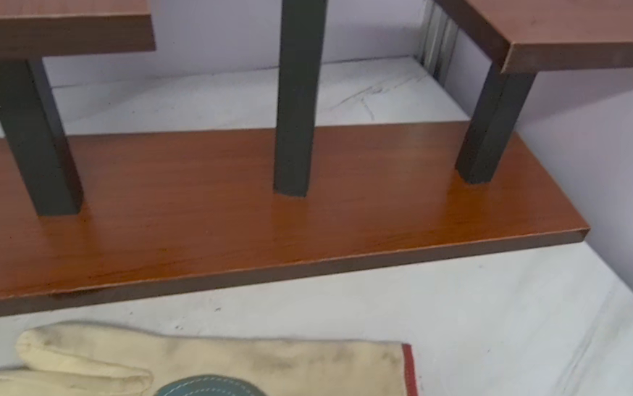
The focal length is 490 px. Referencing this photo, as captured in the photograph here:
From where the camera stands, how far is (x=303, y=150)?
1.139 ft

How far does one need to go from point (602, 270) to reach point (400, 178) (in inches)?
6.87

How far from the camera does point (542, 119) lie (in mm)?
444

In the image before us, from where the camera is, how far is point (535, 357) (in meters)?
0.301

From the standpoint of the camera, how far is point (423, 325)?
315mm

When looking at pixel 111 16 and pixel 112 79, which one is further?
pixel 112 79

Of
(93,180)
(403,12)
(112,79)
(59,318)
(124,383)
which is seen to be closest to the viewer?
(124,383)

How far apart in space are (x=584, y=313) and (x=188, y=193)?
29.8 cm

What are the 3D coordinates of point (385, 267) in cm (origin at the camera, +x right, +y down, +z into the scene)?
(5.1, 4.8, 34.8)

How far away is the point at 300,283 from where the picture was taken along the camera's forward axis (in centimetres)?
33.3

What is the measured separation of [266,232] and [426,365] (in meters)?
0.137

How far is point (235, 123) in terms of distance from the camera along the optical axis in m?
0.457

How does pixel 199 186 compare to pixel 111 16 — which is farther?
pixel 199 186

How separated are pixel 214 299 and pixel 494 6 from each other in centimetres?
23.5

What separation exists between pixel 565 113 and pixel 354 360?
285mm

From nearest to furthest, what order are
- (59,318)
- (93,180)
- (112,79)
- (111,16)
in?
(111,16), (59,318), (93,180), (112,79)

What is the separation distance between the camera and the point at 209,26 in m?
0.489

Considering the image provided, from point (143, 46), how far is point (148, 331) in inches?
6.15

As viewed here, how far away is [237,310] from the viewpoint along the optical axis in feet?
1.029

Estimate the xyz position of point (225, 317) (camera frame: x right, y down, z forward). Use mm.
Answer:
(-57, 72, 309)

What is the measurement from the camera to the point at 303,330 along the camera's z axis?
1.002 ft

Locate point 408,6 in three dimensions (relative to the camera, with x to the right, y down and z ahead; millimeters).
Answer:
(104, -192, 555)

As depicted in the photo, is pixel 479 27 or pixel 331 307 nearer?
pixel 479 27
